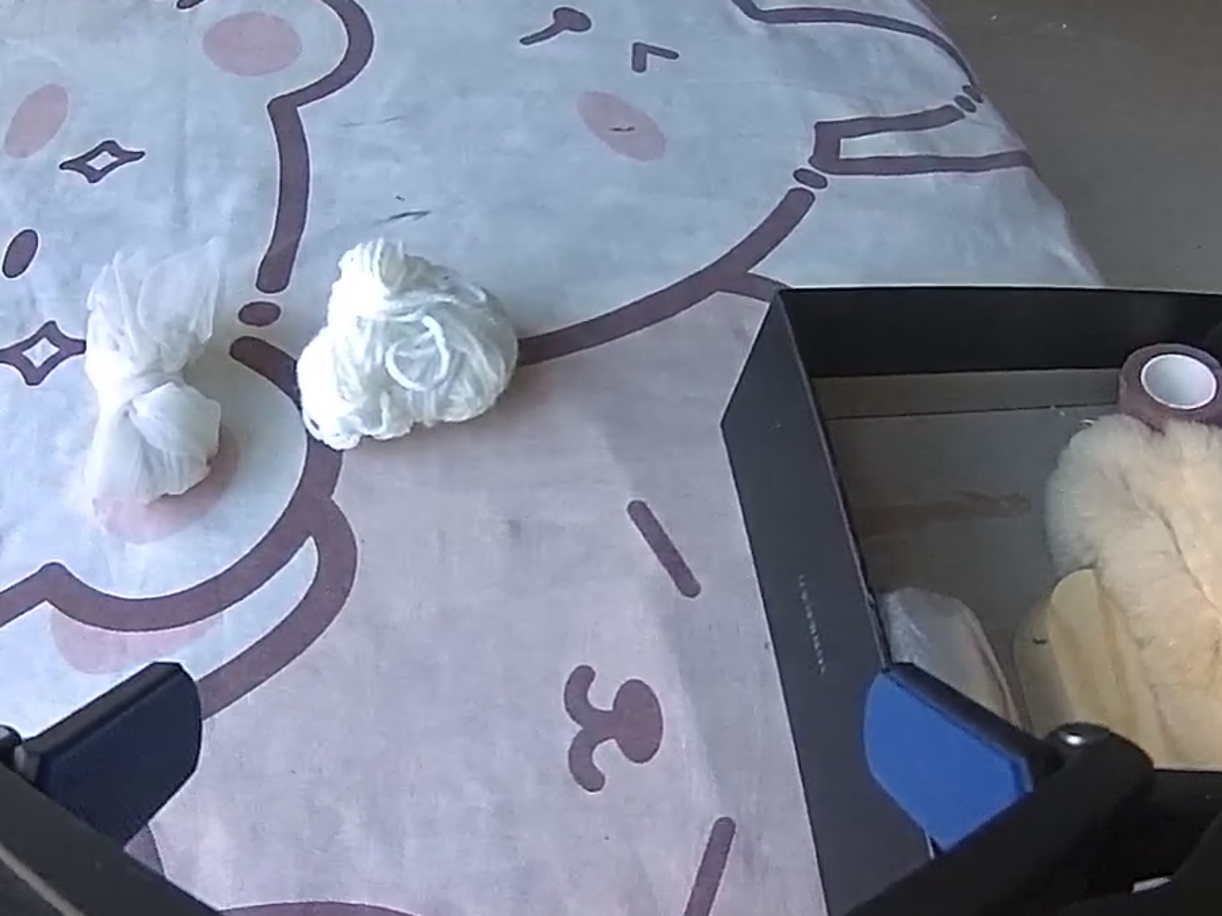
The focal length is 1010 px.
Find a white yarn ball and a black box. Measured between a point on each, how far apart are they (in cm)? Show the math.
White yarn ball: pixel (407, 361), depth ≈ 29.8 cm
Black box: pixel (787, 533), depth ≈ 27.9 cm
Difference across the image ≈ 12.0 cm
Depth difference = 29.8 - 27.9 = 1.9 cm
Straight-line distance = √(difference across the image² + depth difference²) = √(12.0² + 1.9²) = 12.1 cm
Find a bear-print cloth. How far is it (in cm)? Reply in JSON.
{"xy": [469, 99], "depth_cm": 42.0}
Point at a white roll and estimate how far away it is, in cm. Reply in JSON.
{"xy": [935, 636], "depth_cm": 25.6}
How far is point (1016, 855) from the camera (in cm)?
7.2
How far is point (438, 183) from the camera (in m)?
0.390
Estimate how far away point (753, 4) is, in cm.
47.8
